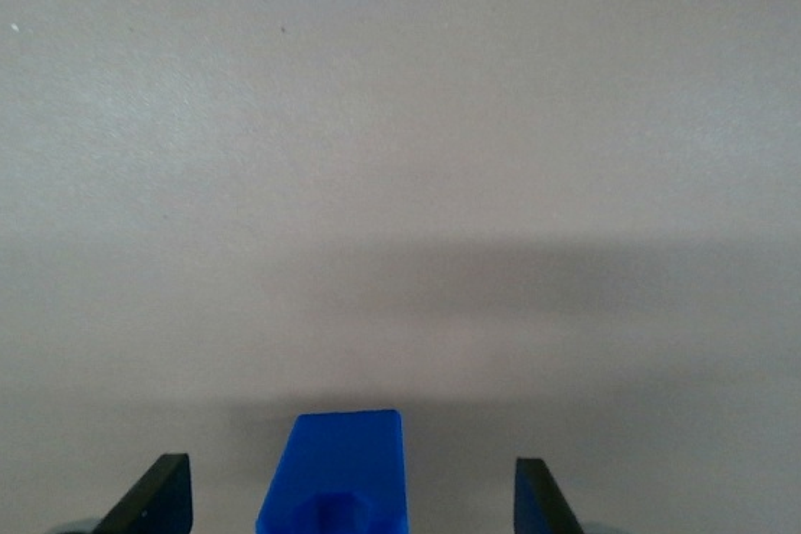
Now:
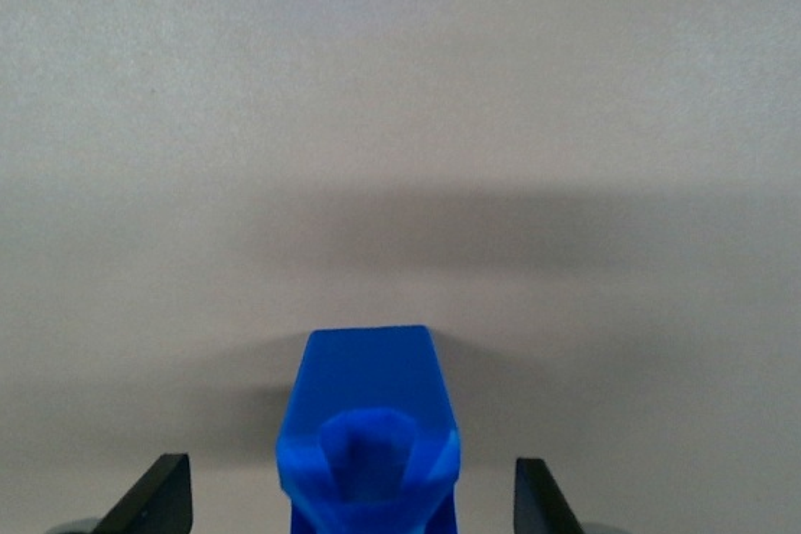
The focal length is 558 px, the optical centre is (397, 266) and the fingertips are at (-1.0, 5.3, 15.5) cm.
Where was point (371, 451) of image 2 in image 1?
[338, 523]
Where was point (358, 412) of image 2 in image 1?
[328, 493]
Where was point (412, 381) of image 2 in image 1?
[375, 466]
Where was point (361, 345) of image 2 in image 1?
[338, 429]
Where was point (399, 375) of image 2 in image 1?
[366, 460]
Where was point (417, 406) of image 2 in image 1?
[377, 491]
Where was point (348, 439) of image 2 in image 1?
[318, 514]
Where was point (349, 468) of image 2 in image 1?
out of view
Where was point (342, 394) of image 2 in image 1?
[315, 478]
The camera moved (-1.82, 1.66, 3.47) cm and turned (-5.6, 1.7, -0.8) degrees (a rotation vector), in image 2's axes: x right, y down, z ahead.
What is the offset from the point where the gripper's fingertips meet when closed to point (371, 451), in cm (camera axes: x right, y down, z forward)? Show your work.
Same point in image 1: (338, 523)
Lens distortion: small
With the camera's turn undone = (338, 523) rotated by (5.6, -1.7, 0.8) degrees = (321, 459)
Parallax in x = 321 - 371 = -50 px
Pixels from centre = 321 - 397 = -76 px
Depth = (focal length · move right - pixels from centre · move ahead) / parallax = (558 · (-1.82) - (-76) · 3.47) / (-50) = (-1015.56 - (-263.72)) / (-50) = -751.84 / (-50) = 15.0 cm
Right of the camera = (x - centre x) · depth / focal length = (371 - 397) · 15.0 / 558 = -0.7 cm
Down from the camera = (y - centre y) · depth / focal length = (451 - 266) · 15.0 / 558 = 5.0 cm
From the fingertips = (right, down, depth) - fingertips = (-0.7, 5.0, 15.0) - (-1.0, 5.3, 15.5) = (0.3, -0.3, -0.5) cm
Between the fingers? yes
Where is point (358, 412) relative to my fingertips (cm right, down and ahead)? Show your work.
Same point in image 1: (328, 493)
Lens distortion: small
With the camera's turn undone = (328, 493) rotated by (5.6, -1.7, 0.8) degrees = (311, 431)
Parallax in x = 311 - 358 = -47 px
Pixels from centre = 311 - 397 = -86 px
Depth = (focal length · move right - pixels from centre · move ahead) / parallax = (558 · (-1.82) - (-86) · 3.47) / (-47) = (-1015.56 - (-298.42)) / (-47) = -717.14 / (-47) = 15.3 cm
Right of the camera = (x - centre x) · depth / focal length = (358 - 397) · 15.3 / 558 = -1.1 cm
Down from the camera = (y - centre y) · depth / focal length = (412 - 266) · 15.3 / 558 = 4.0 cm
From the fingertips = (right, down, depth) - fingertips = (-1.1, 4.0, 15.3) - (-1.0, 5.3, 15.5) = (-0.1, -1.3, -0.2) cm
Between the fingers? maybe
